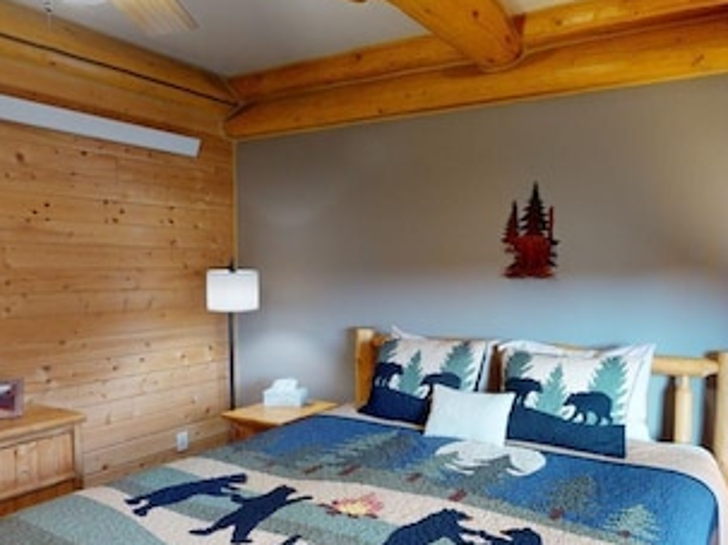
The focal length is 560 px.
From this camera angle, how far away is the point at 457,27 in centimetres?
218

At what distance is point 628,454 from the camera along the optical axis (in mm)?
1962

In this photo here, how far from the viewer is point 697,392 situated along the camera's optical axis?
6.99 ft

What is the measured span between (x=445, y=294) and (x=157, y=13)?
1.77 meters

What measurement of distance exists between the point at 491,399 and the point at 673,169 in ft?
4.25

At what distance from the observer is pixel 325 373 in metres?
3.51

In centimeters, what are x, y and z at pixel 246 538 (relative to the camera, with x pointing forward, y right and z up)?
(154, -28, -70)

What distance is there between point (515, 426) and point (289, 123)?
7.33 ft

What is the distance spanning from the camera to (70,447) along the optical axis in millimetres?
2781

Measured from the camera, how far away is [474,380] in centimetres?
245

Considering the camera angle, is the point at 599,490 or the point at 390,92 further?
the point at 390,92

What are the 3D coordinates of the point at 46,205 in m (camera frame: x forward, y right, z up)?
(3.16, -1.49, 0.32)

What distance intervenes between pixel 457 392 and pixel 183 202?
7.22ft

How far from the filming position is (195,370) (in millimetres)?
3791

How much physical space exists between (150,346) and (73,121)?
4.15 ft

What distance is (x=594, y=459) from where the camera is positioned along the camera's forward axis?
192cm

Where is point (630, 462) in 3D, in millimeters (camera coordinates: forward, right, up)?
(1883, 999, -707)

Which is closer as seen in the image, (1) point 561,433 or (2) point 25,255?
(1) point 561,433

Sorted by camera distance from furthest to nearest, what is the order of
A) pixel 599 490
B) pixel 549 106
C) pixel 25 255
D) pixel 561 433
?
pixel 25 255, pixel 549 106, pixel 561 433, pixel 599 490

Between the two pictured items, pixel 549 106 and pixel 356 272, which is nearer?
pixel 549 106

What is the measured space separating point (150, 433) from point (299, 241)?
1.41 meters

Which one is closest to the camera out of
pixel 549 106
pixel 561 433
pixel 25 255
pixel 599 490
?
pixel 599 490

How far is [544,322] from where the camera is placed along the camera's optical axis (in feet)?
8.60
